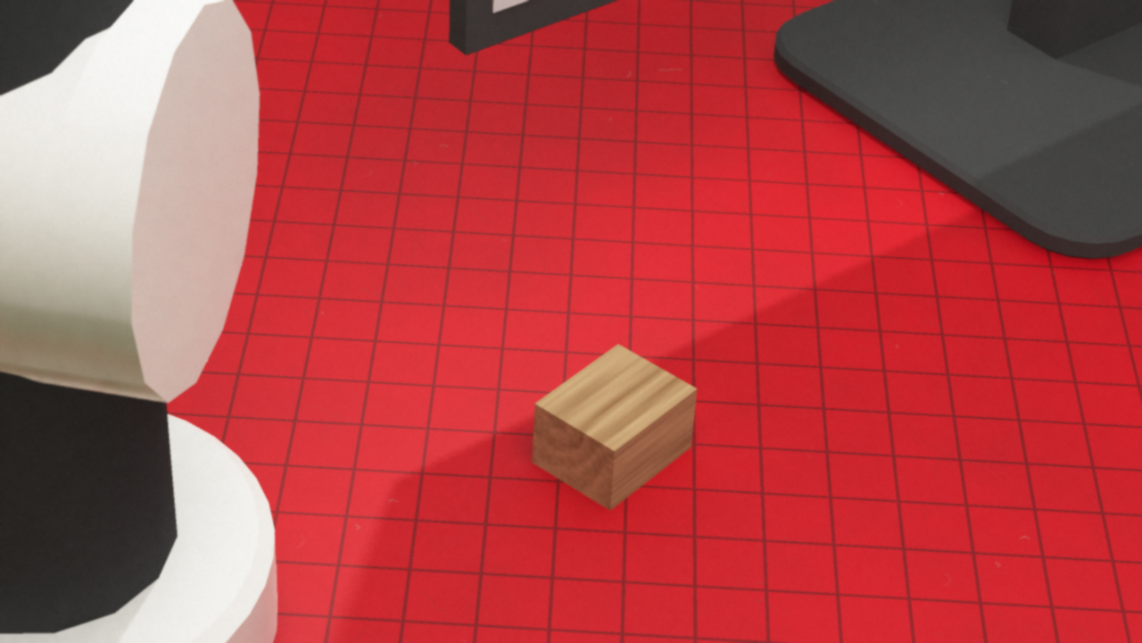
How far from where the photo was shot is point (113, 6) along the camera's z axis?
49.4 centimetres

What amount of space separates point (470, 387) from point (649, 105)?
0.172 meters

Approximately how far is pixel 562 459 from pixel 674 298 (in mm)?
96

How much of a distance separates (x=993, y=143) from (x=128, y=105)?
408 mm

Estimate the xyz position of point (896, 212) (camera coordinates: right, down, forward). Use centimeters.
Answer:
(11.1, -3.7, 79.3)

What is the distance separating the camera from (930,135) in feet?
2.670

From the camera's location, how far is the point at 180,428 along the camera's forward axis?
63.7cm

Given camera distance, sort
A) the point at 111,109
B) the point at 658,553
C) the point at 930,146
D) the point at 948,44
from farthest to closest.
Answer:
the point at 948,44, the point at 930,146, the point at 658,553, the point at 111,109

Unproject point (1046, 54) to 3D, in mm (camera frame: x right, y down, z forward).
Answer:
(177, -99, 860)

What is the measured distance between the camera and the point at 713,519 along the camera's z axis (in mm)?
670

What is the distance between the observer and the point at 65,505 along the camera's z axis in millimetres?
553

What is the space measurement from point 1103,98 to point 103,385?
44.8 cm

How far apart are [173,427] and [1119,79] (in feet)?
1.291

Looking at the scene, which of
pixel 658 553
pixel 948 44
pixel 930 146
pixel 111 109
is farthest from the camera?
pixel 948 44

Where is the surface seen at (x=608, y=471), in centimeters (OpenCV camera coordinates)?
(1.1, 4.3, 66.2)

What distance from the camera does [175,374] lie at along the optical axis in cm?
52.6

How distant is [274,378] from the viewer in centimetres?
71.0

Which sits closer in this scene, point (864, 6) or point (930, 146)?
point (930, 146)

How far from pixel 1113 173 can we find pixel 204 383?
32.1 centimetres

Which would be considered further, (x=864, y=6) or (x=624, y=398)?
(x=864, y=6)

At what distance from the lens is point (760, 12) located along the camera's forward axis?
89.4cm

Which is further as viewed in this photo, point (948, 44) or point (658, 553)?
point (948, 44)

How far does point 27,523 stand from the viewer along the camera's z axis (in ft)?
1.810
